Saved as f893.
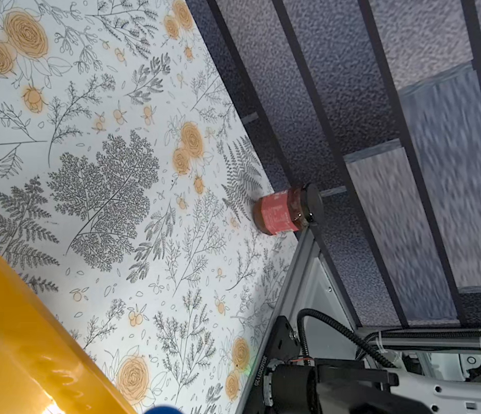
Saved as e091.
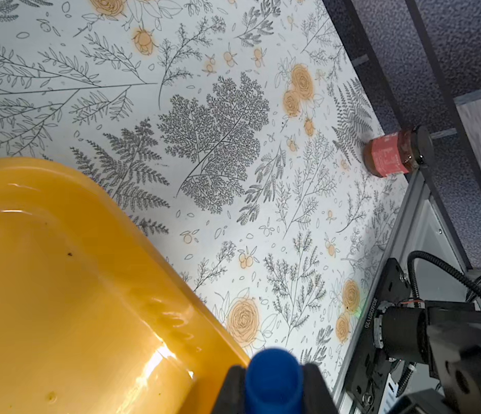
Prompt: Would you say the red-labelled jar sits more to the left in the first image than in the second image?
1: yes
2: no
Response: 1

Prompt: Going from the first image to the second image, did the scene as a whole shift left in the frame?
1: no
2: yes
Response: 1

